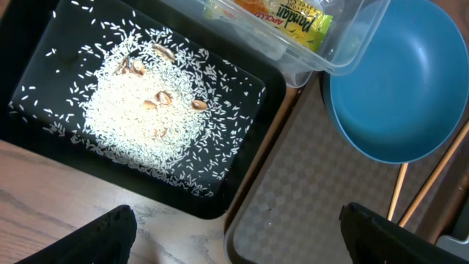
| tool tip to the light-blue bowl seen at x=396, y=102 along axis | 10 inches |
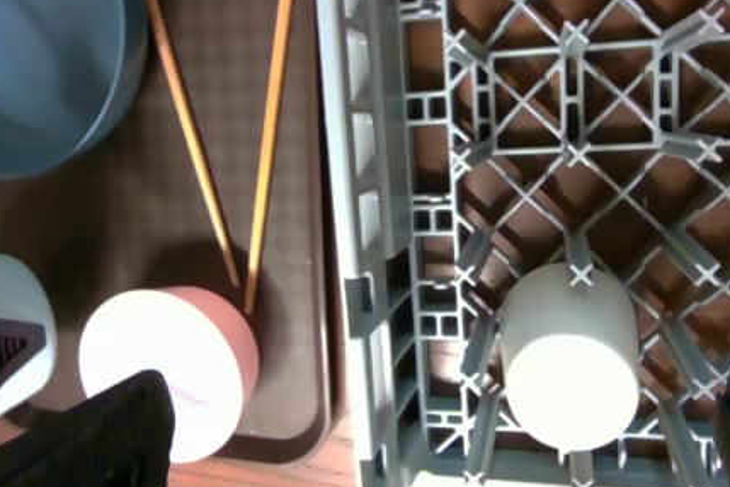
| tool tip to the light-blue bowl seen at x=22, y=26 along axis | 13 inches |
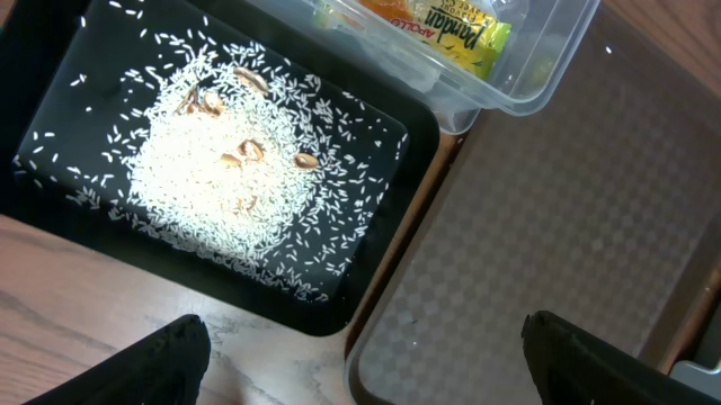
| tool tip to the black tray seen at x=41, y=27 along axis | 7 inches |
